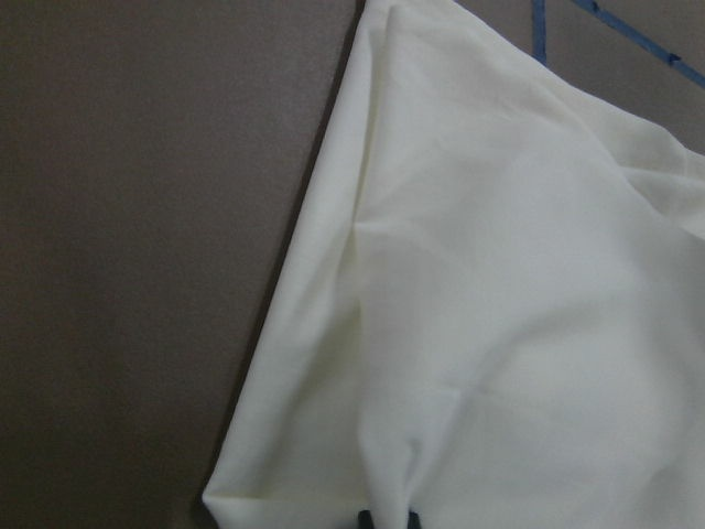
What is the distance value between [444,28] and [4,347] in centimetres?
19.7

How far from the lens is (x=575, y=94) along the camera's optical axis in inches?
10.17

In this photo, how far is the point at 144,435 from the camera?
0.452 ft

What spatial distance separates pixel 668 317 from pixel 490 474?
0.137 metres

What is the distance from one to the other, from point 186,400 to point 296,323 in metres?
0.040

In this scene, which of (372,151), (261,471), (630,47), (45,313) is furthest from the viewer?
(630,47)

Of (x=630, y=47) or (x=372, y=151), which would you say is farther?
(x=630, y=47)

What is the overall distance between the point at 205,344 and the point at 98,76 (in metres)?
0.084

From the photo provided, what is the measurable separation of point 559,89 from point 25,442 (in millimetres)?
255

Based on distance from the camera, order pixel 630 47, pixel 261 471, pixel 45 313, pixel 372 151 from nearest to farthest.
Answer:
1. pixel 45 313
2. pixel 261 471
3. pixel 372 151
4. pixel 630 47

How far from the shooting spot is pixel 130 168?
148mm

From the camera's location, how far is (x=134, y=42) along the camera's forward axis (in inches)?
6.12

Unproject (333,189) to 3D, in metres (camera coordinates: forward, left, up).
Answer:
(0.179, 0.007, 0.027)

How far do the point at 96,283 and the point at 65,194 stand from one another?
2.6cm

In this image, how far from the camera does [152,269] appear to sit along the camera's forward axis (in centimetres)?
14.6

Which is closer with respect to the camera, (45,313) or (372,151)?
(45,313)

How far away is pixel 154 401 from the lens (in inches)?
5.53

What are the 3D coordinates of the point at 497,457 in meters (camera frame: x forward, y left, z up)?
(0.184, -0.052, -0.068)

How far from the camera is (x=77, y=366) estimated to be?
0.133 meters

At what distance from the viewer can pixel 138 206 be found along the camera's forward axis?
14.7 cm

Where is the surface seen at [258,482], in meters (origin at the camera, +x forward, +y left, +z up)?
(0.151, 0.028, -0.063)

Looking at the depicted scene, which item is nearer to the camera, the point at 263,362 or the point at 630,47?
the point at 263,362

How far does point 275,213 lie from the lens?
168 millimetres
